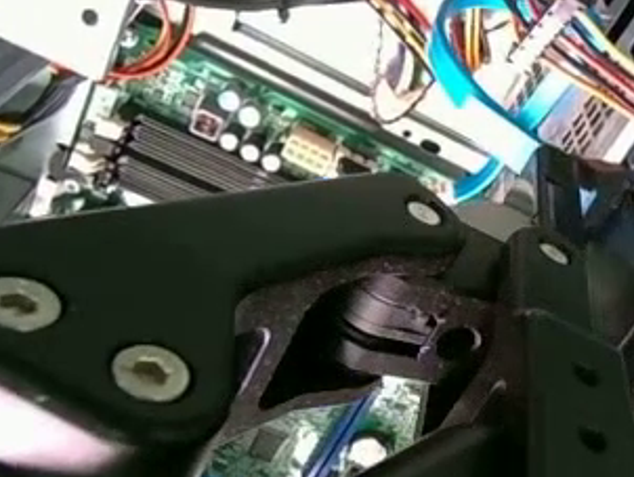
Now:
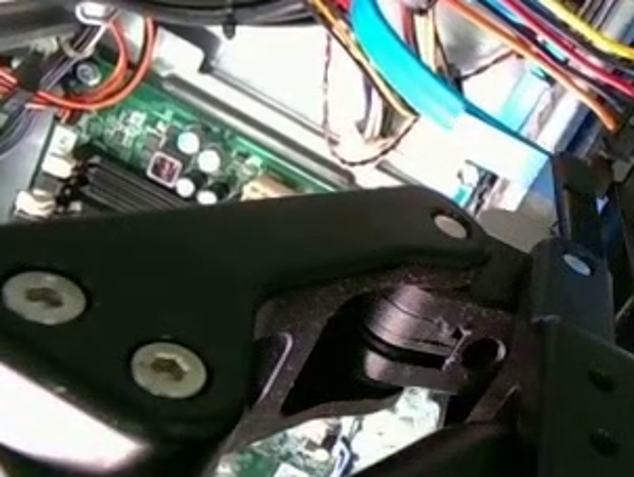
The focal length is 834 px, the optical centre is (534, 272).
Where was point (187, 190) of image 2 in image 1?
[231, 143]
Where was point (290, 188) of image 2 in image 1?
[324, 137]
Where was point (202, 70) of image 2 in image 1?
[236, 28]
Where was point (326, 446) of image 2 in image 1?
hidden
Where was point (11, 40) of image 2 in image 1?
hidden
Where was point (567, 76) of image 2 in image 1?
out of view
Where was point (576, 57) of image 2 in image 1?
out of view
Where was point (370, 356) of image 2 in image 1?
on the gripper
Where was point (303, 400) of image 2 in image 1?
on the gripper
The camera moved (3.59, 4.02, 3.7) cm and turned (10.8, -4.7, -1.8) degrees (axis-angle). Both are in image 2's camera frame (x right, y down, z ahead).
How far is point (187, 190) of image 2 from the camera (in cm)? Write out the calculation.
Same point in image 1: (231, 143)
Lens distortion: small
Without the rotation = (231, 143) rotated by (-10.8, 4.7, 1.8) degrees = (311, 295)
Disparity in x = 311 - 187 = 124 px
Pixels from centre = 311 - 534 = -223 px
Depth = (focal length * move right - pixels from centre * move ahead) / disparity = (834 * 3.59 - (-223) * 3.7) / 124 = (2994.06 - (-825.1)) / 124 = 3819.16 / 124 = 30.8 cm
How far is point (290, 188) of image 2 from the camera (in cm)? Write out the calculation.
Same point in image 1: (324, 137)
Lens distortion: small
Without the rotation = (324, 137) rotated by (-10.8, 4.7, 1.8) degrees = (400, 291)
Disparity in x = 400 - 290 = 110 px
Pixels from centre = 400 - 534 = -134 px
Depth = (focal length * move right - pixels from centre * move ahead) / disparity = (834 * 3.59 - (-134) * 3.7) / 110 = (2994.06 - (-495.8)) / 110 = 3489.86 / 110 = 31.7 cm
